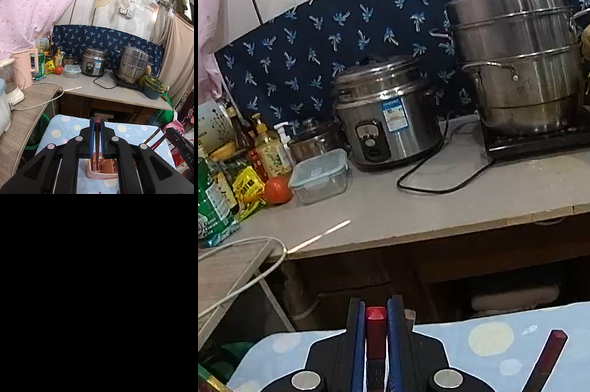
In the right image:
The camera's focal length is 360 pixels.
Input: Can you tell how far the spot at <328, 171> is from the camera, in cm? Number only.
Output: 83.5
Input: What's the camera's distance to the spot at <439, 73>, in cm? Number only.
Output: 106.1
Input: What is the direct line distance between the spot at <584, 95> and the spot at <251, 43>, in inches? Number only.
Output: 40.4
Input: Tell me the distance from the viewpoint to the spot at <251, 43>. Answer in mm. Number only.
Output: 1089
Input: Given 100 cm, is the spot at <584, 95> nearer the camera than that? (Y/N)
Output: Y
